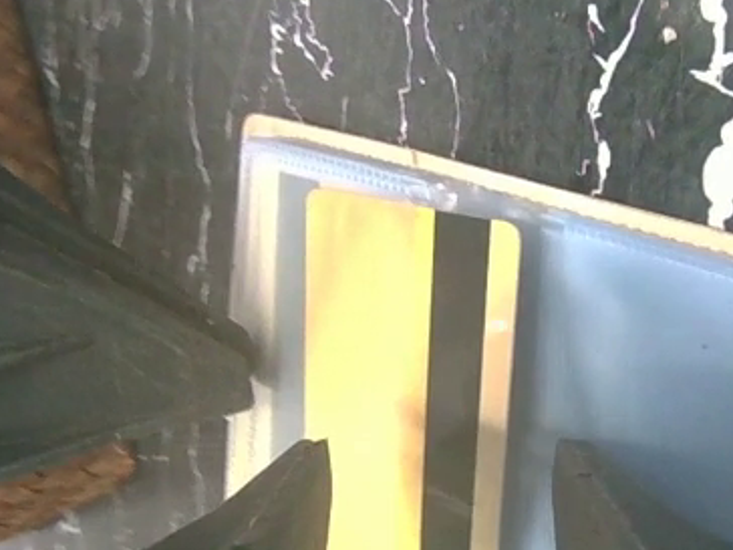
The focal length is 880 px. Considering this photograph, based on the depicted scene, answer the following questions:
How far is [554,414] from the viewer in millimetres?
148

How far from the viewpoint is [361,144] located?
193mm

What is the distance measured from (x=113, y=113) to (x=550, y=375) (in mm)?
193

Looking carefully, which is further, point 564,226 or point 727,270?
point 564,226

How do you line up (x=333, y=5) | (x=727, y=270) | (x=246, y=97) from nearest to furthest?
1. (x=727, y=270)
2. (x=333, y=5)
3. (x=246, y=97)

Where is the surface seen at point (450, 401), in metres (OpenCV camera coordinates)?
(0.016, 0.024, 0.163)

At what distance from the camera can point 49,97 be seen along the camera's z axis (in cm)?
33.0

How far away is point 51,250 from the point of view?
17.5 cm

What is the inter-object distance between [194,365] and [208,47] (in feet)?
0.32

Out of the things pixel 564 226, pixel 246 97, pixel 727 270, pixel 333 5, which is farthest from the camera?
pixel 246 97

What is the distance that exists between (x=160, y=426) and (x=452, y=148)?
0.08m

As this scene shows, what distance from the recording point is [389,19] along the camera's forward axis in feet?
0.60

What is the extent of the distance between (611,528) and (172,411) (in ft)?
0.38

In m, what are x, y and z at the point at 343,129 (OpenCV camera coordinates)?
(-0.005, -0.032, 0.199)

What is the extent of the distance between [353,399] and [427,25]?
77 millimetres

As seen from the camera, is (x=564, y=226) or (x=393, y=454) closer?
(x=564, y=226)

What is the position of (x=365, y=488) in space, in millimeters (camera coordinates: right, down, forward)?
(0, 45, 181)

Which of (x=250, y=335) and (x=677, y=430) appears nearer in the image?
(x=677, y=430)

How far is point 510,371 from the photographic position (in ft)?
0.51

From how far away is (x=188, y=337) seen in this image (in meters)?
0.18

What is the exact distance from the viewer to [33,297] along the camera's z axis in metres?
0.17

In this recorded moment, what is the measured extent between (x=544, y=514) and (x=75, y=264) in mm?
102

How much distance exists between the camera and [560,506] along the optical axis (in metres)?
0.13
